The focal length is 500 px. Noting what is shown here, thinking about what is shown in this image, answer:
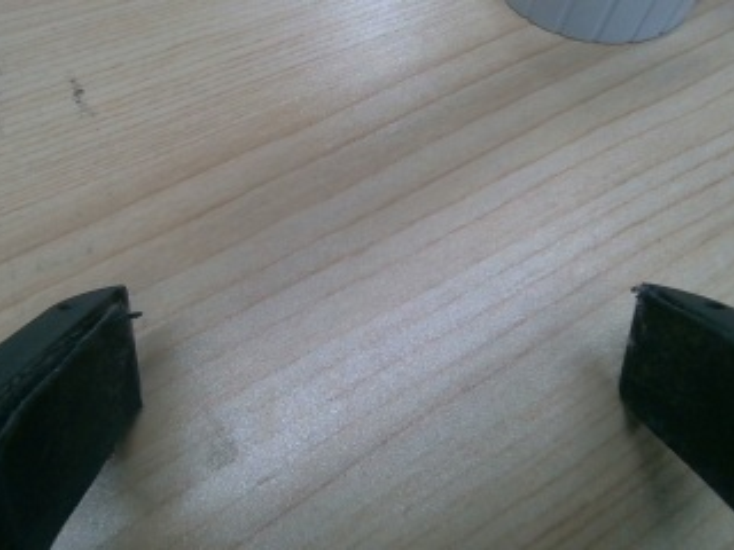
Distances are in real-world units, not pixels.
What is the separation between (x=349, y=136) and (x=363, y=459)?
0.248 feet

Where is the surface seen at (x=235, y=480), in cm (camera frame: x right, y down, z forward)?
(-2.4, 3.7, 8.7)

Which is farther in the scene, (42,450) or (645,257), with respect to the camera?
(645,257)

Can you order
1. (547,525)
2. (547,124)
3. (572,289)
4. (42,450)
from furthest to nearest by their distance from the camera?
(547,124) > (572,289) > (547,525) > (42,450)

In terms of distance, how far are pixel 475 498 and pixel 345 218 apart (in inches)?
2.44

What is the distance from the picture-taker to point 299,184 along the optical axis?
11.6cm

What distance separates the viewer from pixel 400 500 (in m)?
0.088

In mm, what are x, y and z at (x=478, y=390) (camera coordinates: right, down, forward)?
(21, 22, 97)

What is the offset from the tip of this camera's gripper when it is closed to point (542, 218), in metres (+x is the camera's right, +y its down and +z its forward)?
(0.039, -0.020, 0.002)

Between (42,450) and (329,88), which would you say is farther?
(329,88)

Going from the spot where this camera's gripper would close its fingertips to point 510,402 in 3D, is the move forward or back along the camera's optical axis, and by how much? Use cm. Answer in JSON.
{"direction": "back", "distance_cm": 1.7}

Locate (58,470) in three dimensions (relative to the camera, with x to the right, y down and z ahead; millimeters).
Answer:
(-41, 26, 62)

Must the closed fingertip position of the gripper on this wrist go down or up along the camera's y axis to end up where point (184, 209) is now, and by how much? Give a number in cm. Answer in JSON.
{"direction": "up", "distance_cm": 2.3}

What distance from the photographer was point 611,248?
0.373ft

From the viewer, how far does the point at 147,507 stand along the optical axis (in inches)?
3.30

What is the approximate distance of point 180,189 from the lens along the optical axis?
0.373 ft

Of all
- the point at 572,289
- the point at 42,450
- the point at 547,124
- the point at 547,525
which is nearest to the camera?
the point at 42,450

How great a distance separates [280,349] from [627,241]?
79mm

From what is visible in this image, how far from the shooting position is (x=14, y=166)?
114 millimetres

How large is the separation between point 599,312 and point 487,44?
8.1 cm

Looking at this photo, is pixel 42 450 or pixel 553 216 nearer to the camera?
pixel 42 450

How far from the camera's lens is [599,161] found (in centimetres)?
12.4

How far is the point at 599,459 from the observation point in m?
0.093

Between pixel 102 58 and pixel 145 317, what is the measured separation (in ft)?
0.264

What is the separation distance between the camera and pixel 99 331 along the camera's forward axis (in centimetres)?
7.0

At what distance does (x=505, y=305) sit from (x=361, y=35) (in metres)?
0.087

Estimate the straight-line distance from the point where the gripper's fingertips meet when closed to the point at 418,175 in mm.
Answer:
34
